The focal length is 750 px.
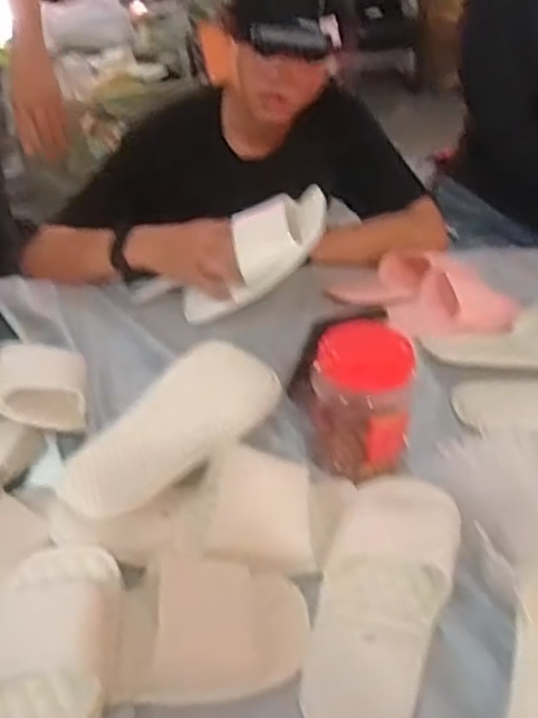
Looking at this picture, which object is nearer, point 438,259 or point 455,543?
point 455,543

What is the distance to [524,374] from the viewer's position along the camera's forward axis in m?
0.889

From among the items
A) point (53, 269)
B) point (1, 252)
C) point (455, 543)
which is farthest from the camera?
point (1, 252)

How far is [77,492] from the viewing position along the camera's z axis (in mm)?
660

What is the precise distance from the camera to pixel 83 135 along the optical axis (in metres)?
1.890

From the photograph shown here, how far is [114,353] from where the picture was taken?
91.5 centimetres

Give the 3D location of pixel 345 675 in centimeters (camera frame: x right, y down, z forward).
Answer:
(5.4, 22.6, 56.6)

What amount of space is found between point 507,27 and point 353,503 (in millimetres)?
908

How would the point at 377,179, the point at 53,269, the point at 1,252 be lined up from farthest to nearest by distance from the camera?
the point at 1,252 → the point at 377,179 → the point at 53,269

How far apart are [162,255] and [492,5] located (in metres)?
0.717

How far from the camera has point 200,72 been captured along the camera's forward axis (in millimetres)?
2253

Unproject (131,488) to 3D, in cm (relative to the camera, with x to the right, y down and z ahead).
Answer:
(-12.3, 11.3, 67.3)

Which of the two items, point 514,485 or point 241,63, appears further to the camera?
point 241,63

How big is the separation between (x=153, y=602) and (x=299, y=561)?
12.4 cm

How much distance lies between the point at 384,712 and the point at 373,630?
6.4 centimetres

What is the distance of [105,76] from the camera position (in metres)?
2.291

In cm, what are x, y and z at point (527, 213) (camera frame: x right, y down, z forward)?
(46.4, -26.5, 136.3)

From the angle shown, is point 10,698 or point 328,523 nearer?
point 10,698

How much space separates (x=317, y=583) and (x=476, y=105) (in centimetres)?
99.7

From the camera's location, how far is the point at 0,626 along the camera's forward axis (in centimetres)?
56.5

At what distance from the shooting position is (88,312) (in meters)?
1.008

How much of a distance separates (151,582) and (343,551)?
15.7 cm

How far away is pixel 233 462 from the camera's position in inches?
26.66
